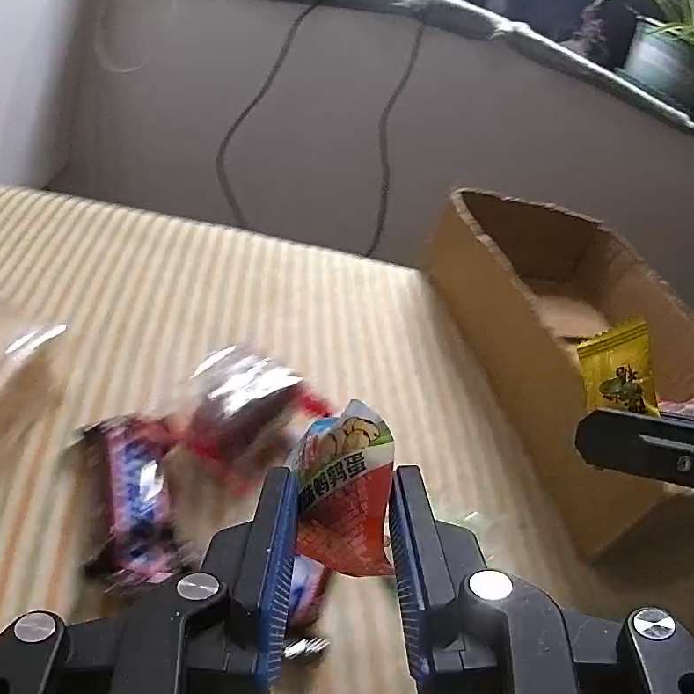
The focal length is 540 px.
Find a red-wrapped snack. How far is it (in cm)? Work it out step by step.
Pixel: (341, 459)
Edge pixels: (340, 572), (343, 413)
Apparent size = √((343 - 340)² + (572 - 413)²) = 159 px
Physical size ≈ 3.7 cm
Distance = focal length × physical size / apparent size = 540 × 3.7 / 159 = 12.6 cm
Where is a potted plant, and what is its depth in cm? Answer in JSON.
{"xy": [688, 50], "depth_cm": 57.0}
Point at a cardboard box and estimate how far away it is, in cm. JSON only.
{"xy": [507, 293], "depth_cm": 28.9}
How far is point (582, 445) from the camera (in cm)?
15.5
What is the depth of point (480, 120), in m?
0.60
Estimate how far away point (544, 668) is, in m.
0.06
